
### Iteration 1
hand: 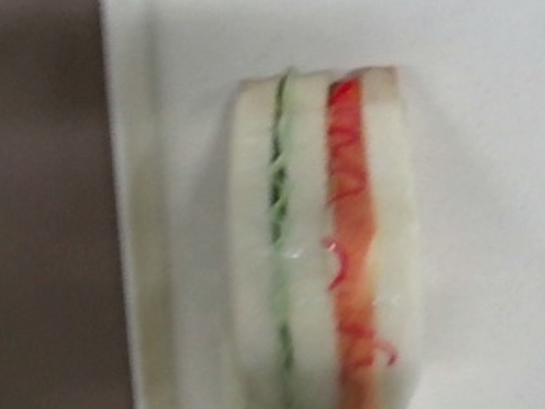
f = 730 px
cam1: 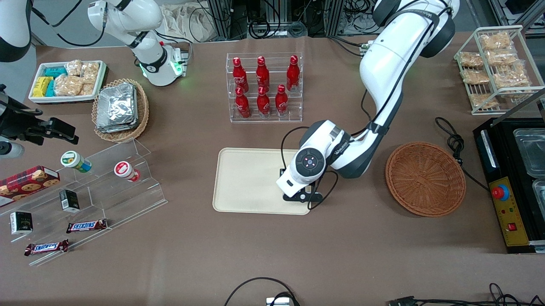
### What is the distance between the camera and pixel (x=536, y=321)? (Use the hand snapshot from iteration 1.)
243 mm

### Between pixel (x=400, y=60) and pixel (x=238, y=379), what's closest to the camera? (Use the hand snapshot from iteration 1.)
Pixel (x=238, y=379)


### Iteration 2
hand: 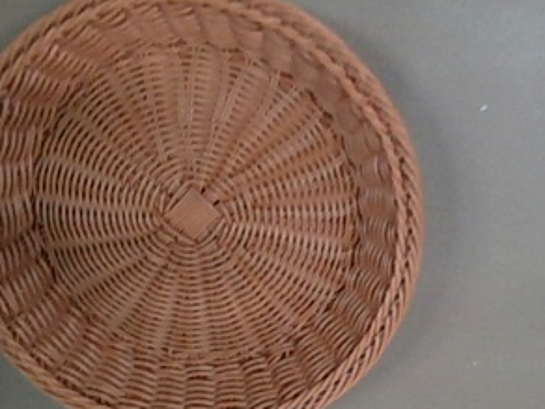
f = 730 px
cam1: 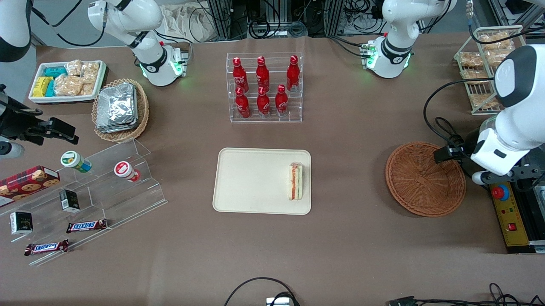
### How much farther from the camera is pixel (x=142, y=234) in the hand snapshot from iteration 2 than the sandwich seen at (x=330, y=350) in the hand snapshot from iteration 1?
324 mm

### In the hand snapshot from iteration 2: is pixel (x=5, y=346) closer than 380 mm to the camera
Nope

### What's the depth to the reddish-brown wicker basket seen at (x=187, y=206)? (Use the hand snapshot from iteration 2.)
478 mm

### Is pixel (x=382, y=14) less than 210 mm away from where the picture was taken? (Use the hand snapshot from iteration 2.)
Nope

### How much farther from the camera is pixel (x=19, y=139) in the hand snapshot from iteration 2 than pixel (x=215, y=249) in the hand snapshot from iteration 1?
236 mm

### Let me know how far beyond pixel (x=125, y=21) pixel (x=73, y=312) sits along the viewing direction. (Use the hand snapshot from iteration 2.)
67 mm

